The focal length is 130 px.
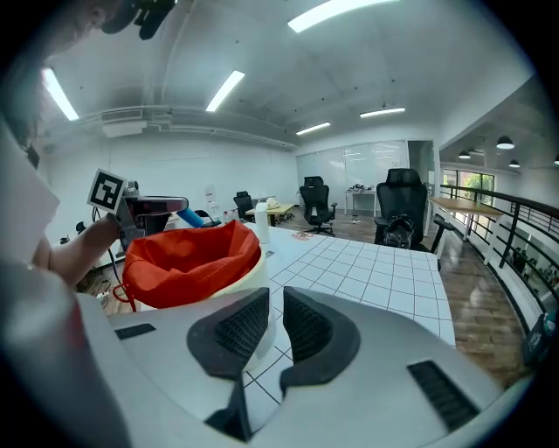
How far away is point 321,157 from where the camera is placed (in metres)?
4.941

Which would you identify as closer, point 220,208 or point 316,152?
point 220,208

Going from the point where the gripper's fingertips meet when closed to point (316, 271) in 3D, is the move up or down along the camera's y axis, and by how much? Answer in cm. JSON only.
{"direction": "down", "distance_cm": 11.2}

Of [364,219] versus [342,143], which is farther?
[342,143]

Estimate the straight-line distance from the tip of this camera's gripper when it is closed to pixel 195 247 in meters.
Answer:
0.187

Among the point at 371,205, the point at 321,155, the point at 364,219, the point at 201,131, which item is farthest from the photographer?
the point at 321,155

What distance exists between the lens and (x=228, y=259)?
0.130 metres

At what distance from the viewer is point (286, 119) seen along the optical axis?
4.451 meters

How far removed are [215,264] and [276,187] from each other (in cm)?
528.6

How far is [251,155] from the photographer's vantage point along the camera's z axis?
4.312m

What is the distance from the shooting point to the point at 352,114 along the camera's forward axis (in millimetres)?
3610

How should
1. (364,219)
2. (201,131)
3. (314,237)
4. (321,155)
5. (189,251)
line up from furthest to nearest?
(321,155) > (364,219) > (201,131) > (314,237) > (189,251)

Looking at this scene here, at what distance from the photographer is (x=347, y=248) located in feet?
1.713

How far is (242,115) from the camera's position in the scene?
2965 mm

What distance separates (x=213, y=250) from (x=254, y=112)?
17.126ft

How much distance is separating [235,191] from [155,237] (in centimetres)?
414.9

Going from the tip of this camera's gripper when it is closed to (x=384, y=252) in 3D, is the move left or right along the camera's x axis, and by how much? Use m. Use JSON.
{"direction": "right", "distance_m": 0.436}

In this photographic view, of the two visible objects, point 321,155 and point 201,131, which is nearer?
point 201,131

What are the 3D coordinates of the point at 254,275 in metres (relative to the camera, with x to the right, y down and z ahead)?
(-0.027, 0.061, 0.144)

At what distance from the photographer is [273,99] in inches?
124.35

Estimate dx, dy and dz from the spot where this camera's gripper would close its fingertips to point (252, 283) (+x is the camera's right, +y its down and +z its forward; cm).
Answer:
(-2.1, 1.7, 3.4)

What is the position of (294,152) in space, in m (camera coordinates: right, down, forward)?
(0.792, -3.225, 5.755)

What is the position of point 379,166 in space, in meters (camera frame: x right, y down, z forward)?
(3.417, -1.844, 3.611)

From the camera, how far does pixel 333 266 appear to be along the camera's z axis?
1.392 feet

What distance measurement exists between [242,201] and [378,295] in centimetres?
372.7

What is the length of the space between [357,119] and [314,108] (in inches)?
63.35

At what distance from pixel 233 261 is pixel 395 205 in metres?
1.483
